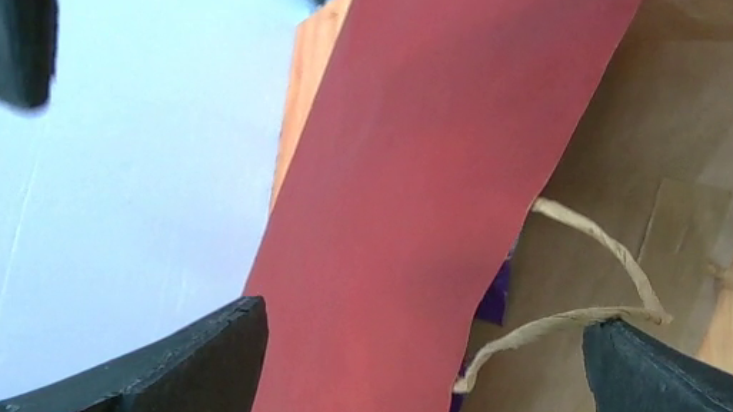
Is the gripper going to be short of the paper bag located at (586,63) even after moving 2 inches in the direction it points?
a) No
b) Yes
b
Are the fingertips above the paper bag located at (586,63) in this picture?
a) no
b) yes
a
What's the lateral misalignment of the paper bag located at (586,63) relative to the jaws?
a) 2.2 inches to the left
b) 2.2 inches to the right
b
